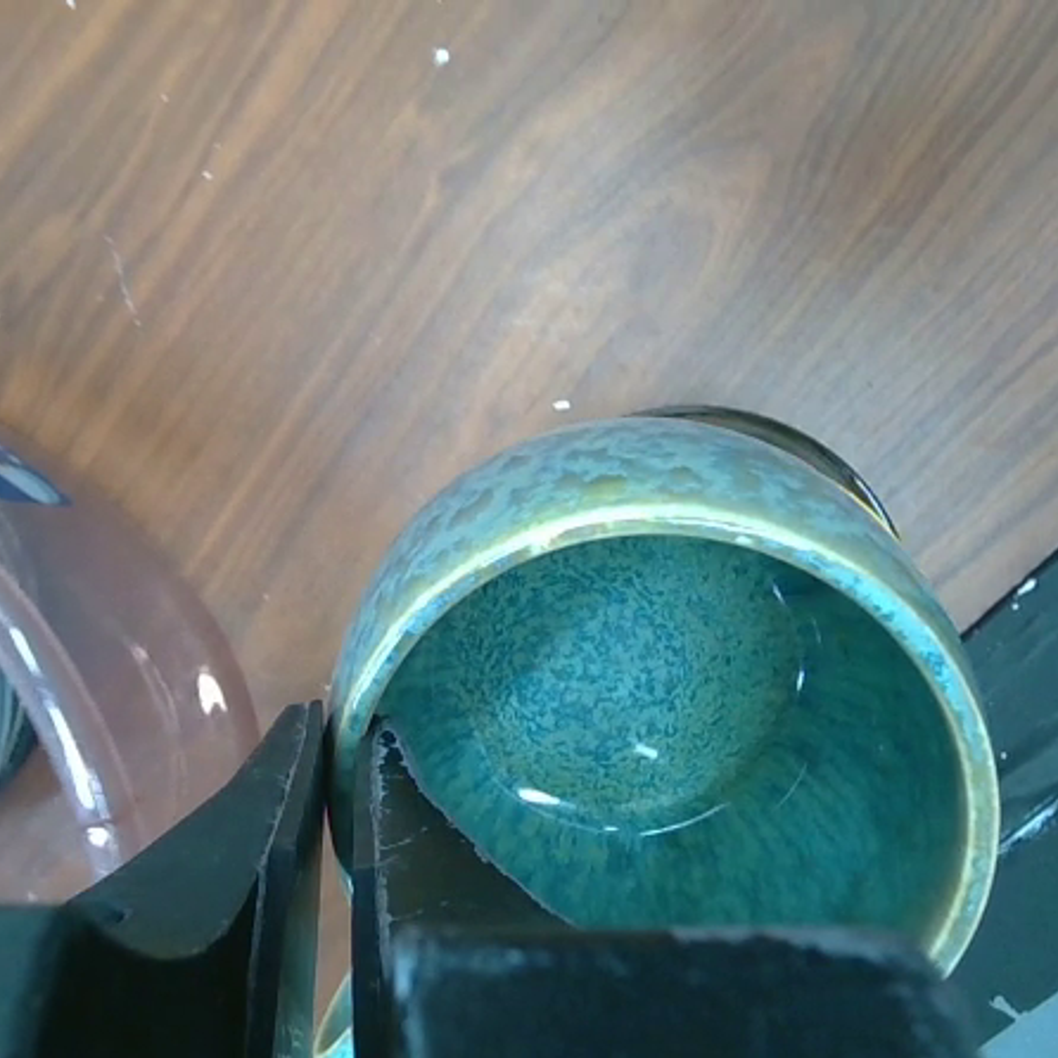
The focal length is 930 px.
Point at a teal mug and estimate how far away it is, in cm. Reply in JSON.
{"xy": [655, 653], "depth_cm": 18.0}
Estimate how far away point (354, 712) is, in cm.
13.2
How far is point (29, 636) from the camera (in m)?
0.25
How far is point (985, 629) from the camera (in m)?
0.32
